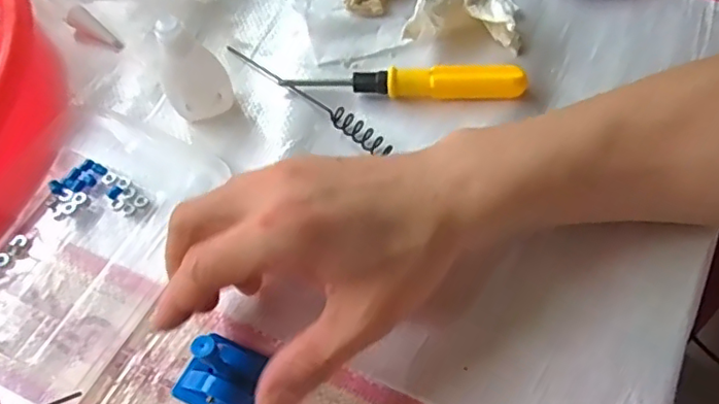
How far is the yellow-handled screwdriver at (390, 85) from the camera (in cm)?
35.8
